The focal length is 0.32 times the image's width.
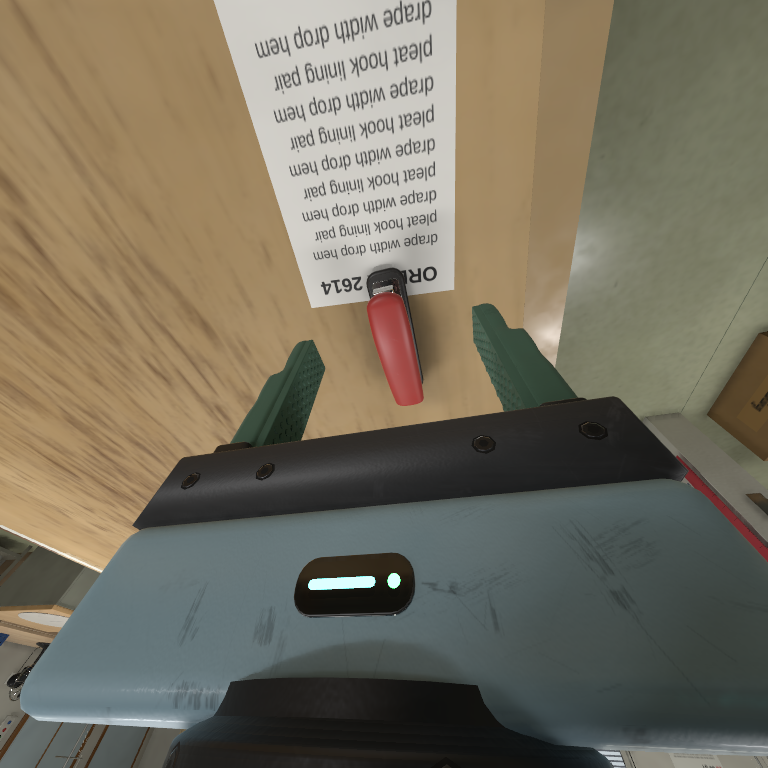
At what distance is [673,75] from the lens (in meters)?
0.76

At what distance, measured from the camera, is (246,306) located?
0.992ft

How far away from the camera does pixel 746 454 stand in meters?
1.68

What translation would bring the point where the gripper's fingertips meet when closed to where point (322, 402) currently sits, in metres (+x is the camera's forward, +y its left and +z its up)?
(0.234, 0.089, -0.049)

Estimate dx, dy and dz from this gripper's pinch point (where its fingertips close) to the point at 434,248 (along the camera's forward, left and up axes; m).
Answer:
(0.110, -0.042, 0.102)

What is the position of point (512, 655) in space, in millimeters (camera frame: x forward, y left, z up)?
(34, -15, -32)

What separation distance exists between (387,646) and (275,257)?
0.30m

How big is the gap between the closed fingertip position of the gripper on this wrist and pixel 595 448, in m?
0.11

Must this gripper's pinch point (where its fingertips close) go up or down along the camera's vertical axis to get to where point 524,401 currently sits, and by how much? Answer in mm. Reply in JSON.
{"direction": "down", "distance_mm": 29}

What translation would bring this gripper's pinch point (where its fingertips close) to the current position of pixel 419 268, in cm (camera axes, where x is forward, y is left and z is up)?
(12.1, -3.0, 8.8)

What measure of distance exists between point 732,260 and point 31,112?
1.77m

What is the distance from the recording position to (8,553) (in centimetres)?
277.0

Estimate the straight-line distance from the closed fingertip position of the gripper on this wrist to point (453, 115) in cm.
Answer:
18.6

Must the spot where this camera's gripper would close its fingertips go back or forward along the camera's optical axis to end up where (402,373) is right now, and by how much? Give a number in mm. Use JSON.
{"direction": "forward", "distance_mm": 132}

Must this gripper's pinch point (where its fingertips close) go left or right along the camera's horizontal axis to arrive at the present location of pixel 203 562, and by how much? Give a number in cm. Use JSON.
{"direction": "left", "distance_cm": 3.8}

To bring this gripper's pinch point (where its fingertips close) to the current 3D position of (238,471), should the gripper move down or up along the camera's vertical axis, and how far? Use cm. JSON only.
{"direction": "down", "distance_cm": 4.5}

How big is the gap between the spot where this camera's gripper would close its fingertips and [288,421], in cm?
7.0

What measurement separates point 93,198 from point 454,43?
1.023 ft

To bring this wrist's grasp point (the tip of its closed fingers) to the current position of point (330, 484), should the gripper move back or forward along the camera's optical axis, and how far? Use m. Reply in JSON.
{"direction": "back", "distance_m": 0.091}

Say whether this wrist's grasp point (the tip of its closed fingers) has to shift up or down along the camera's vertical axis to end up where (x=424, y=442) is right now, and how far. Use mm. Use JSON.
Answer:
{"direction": "down", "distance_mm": 37}
